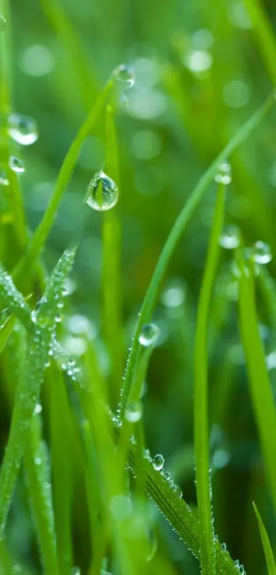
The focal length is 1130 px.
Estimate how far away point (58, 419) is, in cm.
7.8
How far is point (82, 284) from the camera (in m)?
0.120
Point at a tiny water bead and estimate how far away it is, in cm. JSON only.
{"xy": [102, 192], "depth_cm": 7.7}
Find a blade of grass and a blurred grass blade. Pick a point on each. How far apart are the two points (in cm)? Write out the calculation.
Blade of grass: at (60, 187), depth ≈ 7.9 cm
Blurred grass blade: at (111, 267), depth ≈ 8.6 cm
Difference in the image plane ≈ 0.6 cm
Depth difference = 8.6 - 7.9 = 0.7 cm
Straight-line distance = √(difference in the image plane² + depth difference²) = √(0.6² + 0.7²) = 0.9 cm
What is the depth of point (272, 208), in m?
0.118
